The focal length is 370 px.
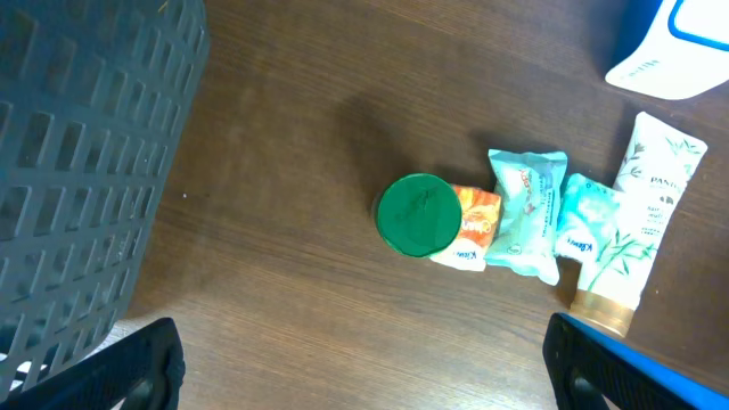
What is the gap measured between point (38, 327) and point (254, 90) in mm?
252

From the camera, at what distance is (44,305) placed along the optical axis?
220mm

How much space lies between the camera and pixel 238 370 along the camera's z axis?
367 millimetres

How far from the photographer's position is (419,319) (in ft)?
1.22

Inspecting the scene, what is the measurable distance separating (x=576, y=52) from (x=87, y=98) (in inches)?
16.41

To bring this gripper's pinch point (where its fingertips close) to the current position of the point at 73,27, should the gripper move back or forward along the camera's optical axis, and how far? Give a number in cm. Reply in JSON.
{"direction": "forward", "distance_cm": 7.4}

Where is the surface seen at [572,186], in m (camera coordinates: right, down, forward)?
(0.195, -0.019, 0.347)

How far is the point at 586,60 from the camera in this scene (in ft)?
1.23

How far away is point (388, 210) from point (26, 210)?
211 millimetres

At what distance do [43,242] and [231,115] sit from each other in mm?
202

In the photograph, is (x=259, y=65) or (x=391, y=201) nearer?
(x=391, y=201)

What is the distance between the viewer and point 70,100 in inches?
7.23

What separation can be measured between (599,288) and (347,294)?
237 mm

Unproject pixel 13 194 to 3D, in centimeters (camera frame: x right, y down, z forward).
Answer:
(-16.1, -0.5, 16.7)

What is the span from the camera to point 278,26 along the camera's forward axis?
365 mm

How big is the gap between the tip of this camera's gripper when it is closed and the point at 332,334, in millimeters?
292

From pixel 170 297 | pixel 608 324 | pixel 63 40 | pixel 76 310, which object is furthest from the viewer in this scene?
pixel 170 297

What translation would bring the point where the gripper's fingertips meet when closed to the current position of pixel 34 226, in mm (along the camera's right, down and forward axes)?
(-170, -23, 94)

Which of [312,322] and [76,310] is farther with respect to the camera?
[312,322]

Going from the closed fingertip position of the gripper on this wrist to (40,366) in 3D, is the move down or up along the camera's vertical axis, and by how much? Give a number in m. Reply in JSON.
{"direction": "down", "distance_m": 0.068}

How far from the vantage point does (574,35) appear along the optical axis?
0.37 m

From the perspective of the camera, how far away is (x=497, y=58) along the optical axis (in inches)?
14.61

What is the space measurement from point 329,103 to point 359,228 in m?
0.13

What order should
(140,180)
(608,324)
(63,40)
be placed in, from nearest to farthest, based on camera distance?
(63,40) < (140,180) < (608,324)

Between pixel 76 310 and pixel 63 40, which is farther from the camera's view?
pixel 76 310

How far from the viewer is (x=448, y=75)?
370 millimetres

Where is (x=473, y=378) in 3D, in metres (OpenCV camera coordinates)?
(0.109, 0.176, 0.375)
